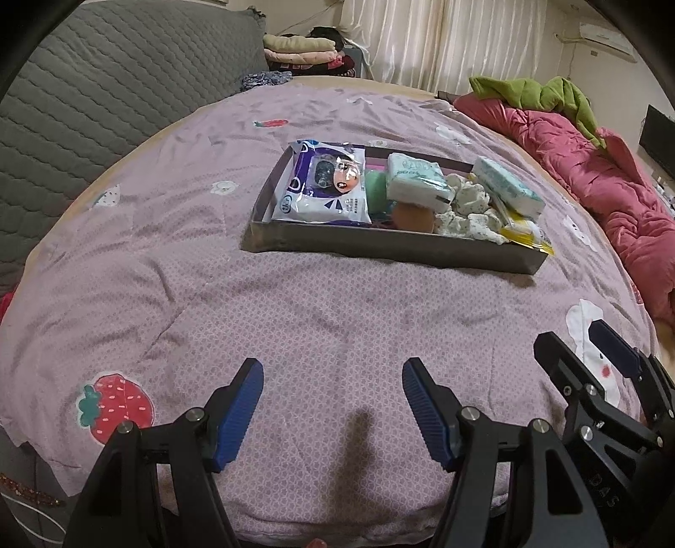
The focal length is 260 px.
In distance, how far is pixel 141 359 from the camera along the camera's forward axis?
149 millimetres

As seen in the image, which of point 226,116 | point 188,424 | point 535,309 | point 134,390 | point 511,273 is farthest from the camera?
point 226,116

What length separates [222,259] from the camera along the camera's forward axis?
0.203 metres

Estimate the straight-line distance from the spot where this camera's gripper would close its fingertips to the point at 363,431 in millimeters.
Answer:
49

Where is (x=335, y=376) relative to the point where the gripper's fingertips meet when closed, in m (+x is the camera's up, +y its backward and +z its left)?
(-0.017, -0.028, -0.001)

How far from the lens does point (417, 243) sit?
0.203 meters

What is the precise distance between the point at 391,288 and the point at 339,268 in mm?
44

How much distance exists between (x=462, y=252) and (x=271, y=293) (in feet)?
0.546

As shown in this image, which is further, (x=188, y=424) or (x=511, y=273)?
(x=511, y=273)

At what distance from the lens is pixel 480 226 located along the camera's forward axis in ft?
0.650

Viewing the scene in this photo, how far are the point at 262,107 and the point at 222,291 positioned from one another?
0.612 metres

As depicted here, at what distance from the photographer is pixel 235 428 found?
77 mm

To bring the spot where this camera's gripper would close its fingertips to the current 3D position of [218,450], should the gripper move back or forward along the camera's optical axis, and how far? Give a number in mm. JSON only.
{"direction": "back", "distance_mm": 70}

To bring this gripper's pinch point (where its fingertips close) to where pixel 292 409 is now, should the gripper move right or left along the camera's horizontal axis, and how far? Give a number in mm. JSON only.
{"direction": "left", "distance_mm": 25}

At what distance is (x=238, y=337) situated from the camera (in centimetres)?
16.5

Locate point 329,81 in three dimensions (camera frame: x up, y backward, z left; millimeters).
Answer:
(1136, -1036, 26)

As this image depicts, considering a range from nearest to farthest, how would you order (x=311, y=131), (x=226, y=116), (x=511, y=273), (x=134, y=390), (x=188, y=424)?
(x=188, y=424), (x=134, y=390), (x=511, y=273), (x=311, y=131), (x=226, y=116)

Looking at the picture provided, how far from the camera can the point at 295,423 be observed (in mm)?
137

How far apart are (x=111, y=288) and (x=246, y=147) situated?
31.8 centimetres

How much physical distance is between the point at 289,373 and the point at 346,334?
49 millimetres

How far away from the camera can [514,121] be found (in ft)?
2.151

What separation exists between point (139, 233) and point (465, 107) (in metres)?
1.218

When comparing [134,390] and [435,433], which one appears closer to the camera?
[435,433]

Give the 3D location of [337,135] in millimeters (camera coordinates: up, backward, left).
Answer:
(301, -424, -5)

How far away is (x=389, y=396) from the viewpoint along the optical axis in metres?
0.151

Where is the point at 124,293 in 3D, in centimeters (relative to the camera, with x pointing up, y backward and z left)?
(0.1, -17.3, 18.4)

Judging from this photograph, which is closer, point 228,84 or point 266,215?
point 266,215
